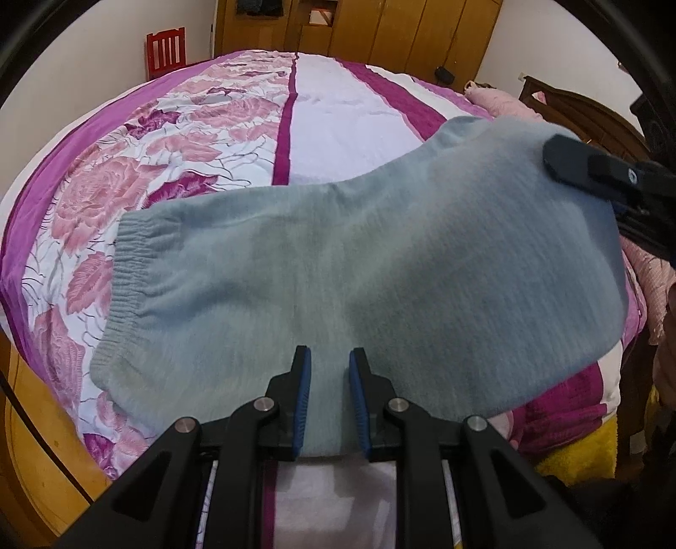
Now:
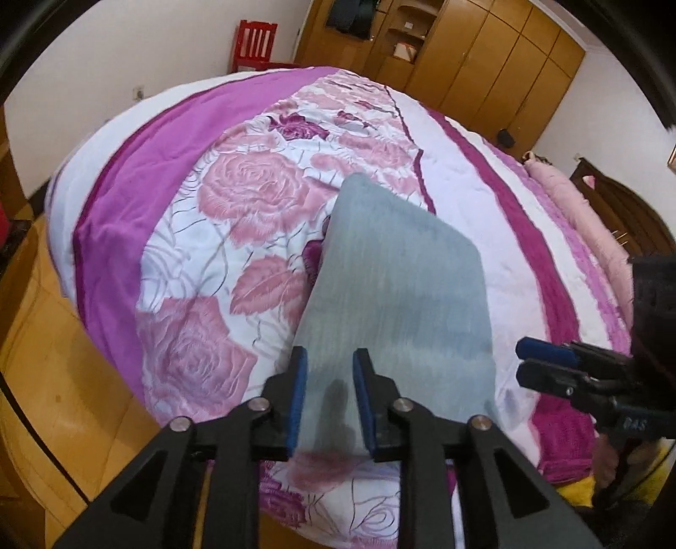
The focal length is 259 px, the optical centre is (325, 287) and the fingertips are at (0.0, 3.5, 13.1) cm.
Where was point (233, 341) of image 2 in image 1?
[70, 339]
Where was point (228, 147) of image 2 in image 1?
[79, 170]
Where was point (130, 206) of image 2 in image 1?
[16, 253]
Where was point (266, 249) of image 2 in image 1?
[90, 249]
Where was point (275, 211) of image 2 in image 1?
[101, 211]
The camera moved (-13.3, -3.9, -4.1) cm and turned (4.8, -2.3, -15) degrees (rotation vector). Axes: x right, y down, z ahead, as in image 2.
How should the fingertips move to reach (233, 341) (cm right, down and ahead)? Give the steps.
Match in image 1: (70, 339)
Lens distortion: too large to triangulate
Depth ≈ 16.9 cm
Right of the camera ≈ -6.4 cm
Down from the camera ≈ 3.7 cm
Offset = (right, down, depth) − fingertips = (-6.4, 3.7, 16.9) − (0.0, 3.5, 13.1) = (-6.4, 0.2, 3.8) cm
Would closing now pinch that exact spot? no
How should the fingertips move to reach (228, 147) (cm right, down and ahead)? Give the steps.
Match in image 1: (79, 170)
Lens distortion: too large to triangulate
Depth ≈ 23.6 cm
Right of the camera ≈ -10.5 cm
Down from the camera ≈ -15.3 cm
Offset = (right, down, depth) − fingertips = (-10.5, -15.3, 23.6) − (0.0, 3.5, 13.1) = (-10.5, -18.8, 10.5) cm
Would closing now pinch that exact spot? no
